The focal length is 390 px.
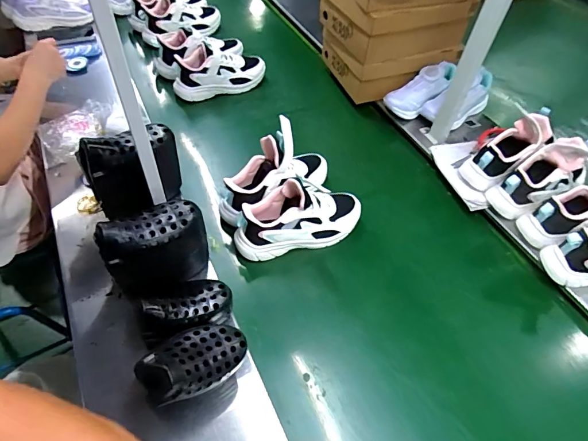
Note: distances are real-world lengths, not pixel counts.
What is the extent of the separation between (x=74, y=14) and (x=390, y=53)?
3.087 feet

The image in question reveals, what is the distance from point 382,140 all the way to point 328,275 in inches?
16.59

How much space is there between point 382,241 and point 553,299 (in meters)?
0.322

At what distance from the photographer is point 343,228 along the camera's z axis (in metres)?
0.756

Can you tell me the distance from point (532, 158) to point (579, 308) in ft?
0.968

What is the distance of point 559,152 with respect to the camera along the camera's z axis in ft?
2.509

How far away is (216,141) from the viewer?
1.021 m

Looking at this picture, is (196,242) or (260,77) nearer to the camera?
(196,242)

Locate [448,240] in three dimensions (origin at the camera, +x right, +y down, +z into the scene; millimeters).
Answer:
(320, 41, 802)

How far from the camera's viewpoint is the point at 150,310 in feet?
1.757

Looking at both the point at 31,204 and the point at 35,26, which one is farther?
the point at 35,26

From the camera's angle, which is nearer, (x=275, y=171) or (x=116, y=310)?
(x=116, y=310)

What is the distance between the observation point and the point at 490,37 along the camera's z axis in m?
0.725

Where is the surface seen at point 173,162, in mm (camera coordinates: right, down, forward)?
(-228, -109, 732)

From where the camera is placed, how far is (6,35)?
6.675 feet

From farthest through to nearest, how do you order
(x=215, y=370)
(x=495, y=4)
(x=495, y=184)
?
(x=495, y=184)
(x=495, y=4)
(x=215, y=370)

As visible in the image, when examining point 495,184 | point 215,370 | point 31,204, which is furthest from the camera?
point 31,204

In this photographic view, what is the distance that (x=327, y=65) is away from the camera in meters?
1.102

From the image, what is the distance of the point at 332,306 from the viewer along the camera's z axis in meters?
0.699

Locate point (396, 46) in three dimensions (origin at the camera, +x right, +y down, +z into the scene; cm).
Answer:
(24.3, -41.3, 91.8)

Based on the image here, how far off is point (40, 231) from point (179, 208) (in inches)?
24.08

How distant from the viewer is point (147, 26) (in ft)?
3.837

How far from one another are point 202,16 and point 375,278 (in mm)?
997
